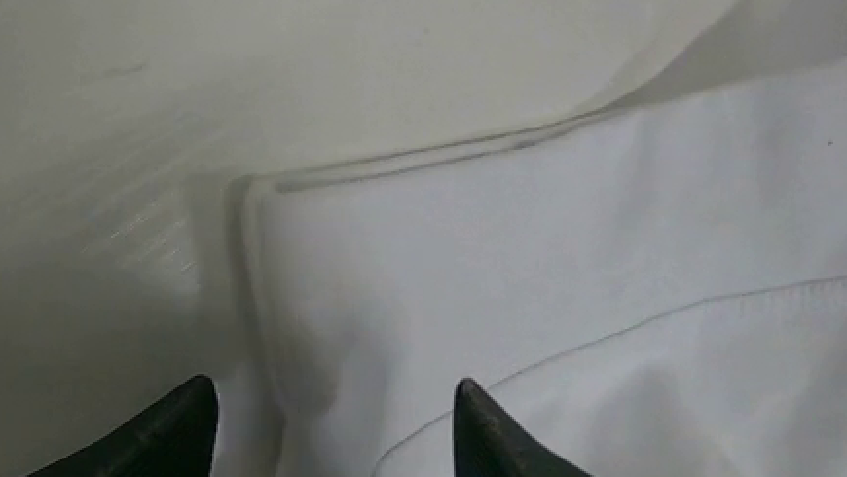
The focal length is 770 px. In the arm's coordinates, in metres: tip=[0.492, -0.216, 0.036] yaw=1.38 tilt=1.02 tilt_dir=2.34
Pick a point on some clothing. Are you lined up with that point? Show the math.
Clothing: at (614, 300)
Spot straight below the gripper: (270, 377)
Offset right in the image ~ 0.129 m
Offset up in the image ~ 0.009 m
Image right, in the arm's axes = (cos(yaw), sin(yaw)) = (cos(1.38), sin(1.38)) = (0.190, 0.982)
Image up, in the arm's axes = (-sin(yaw), cos(yaw)) = (-0.982, 0.190)
Move = offset right * image right + offset up * image up = 0.129 * (0.190, 0.982) + 0.009 * (-0.982, 0.190) = (0.016, 0.128) m
New position = tip + move = (0.492, -0.216) + (0.016, 0.128) = (0.508, -0.088) m
Length of the move = sqrt(0.016**2 + 0.128**2) = 0.129 m
Lined up (within 0.02 m)? 0.129 >= 0.02, so no
